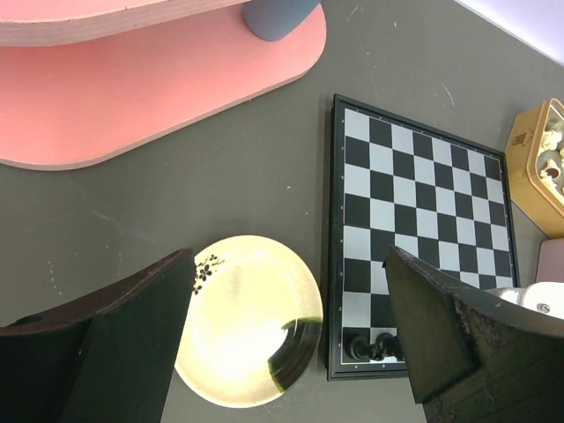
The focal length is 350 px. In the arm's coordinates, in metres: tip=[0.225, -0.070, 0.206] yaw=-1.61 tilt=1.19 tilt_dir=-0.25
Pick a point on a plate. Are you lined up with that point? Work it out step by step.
Plate: at (249, 341)
Where the gripper would land if lowered vertically: (198, 282)
Offset right in the picture ≈ 0.050 m
Offset up in the picture ≈ -0.053 m
Picture right, in the arm's axes = (cos(yaw), sin(yaw)) = (cos(-1.61), sin(-1.61)) = (-0.039, -0.999)
Picture up, in the arm's axes = (-sin(yaw), cos(yaw)) = (0.999, -0.039)
Move = offset right × picture right + offset up × picture up = 0.050 × (-0.039, -0.999) + (-0.053) × (0.999, -0.039) = (-0.055, -0.048) m
Target = tip + move = (0.225, -0.070) + (-0.055, -0.048) = (0.170, -0.118) m
Length of the move = √((-0.055)² + (-0.048)²) = 0.073 m
Lined up (within 0.02 m)? 0.073 ≥ 0.02, so no
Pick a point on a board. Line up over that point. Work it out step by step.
Board: at (418, 189)
Where the gripper would land if lowered vertically: (198, 282)
Offset right in the picture ≈ 0.262 m
Offset up in the picture ≈ 0.121 m
Picture right, in the arm's axes = (cos(yaw), sin(yaw)) = (cos(-1.61), sin(-1.61)) = (-0.039, -0.999)
Picture up, in the arm's axes = (-sin(yaw), cos(yaw)) = (0.999, -0.039)
Move = offset right × picture right + offset up × picture up = 0.262 × (-0.039, -0.999) + 0.121 × (0.999, -0.039) = (0.111, -0.266) m
Target = tip + move = (0.225, -0.070) + (0.111, -0.266) = (0.336, -0.336) m
Length of the move = √(0.111² + (-0.266)²) = 0.288 m
Already lined up (within 0.02 m)? 0.288 ≥ 0.02, so no
